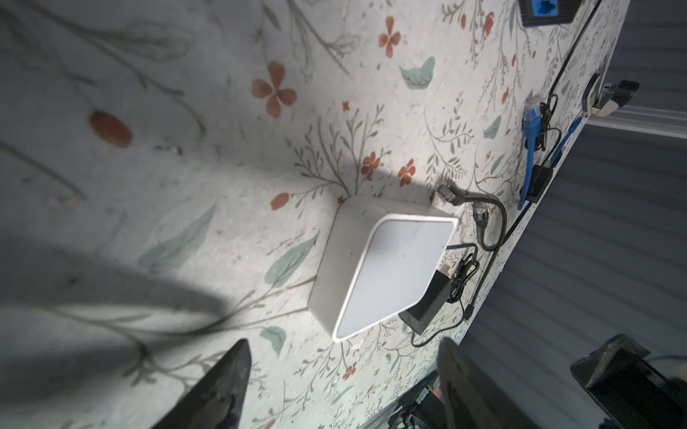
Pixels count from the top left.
[request] i need the depth for the spot at pixel 136,186
Report lengths in cm.
[reply] around 6.2 cm
[request] What's the camera's distance to the spot at pixel 269,326? Report lengths in cm.
[reply] around 11.9 cm
[request] what is distance of the spot at pixel 533,392 to the camera
Report lengths in cm.
[reply] around 61.5 cm
[request] In this image, which is closer: the spot at pixel 614,360 or the spot at pixel 413,97?
[reply] the spot at pixel 413,97
[request] Find the distance between the spot at pixel 459,281 and the camera. Report lengths in cm.
[reply] around 31.5 cm
[request] Find the depth of the spot at pixel 262,411. Report lengths in cm.
[reply] around 14.4 cm
